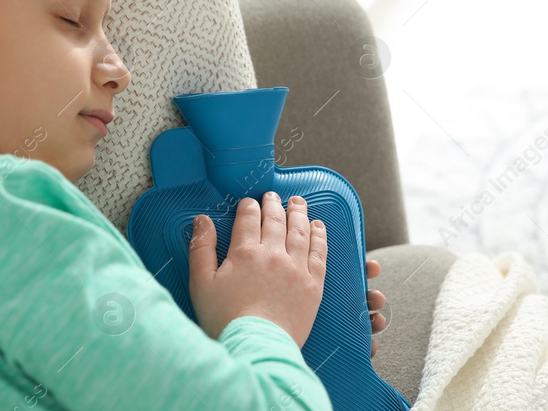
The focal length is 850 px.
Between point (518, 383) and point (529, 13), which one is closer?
point (518, 383)

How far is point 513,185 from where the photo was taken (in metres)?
1.82

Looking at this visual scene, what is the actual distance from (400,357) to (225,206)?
284 millimetres

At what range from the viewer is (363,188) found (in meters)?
1.19

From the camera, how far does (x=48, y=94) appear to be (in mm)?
719

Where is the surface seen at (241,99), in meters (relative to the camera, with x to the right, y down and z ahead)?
(-0.03, -0.11, 0.85)

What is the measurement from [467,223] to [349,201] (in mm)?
897

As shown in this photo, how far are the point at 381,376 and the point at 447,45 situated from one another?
4.81 ft

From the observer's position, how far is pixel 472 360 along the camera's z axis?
0.88m

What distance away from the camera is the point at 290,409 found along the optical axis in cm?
60

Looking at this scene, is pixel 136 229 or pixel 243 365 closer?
pixel 243 365

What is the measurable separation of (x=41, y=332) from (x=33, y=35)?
0.91 ft

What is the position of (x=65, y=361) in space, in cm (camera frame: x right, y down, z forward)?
(-14, 10, 55)

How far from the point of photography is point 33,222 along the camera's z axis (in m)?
0.57

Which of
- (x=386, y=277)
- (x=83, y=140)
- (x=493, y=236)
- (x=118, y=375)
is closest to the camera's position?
(x=118, y=375)

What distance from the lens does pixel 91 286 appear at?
560 mm

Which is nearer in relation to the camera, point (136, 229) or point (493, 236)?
point (136, 229)

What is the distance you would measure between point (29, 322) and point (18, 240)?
5 centimetres

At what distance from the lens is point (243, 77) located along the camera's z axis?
95 centimetres

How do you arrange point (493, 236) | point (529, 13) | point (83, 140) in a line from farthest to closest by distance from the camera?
point (529, 13)
point (493, 236)
point (83, 140)

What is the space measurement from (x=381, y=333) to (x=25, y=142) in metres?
0.49

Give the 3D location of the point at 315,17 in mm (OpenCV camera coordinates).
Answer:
(56, -256, 1152)

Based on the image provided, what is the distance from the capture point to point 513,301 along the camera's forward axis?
911 millimetres
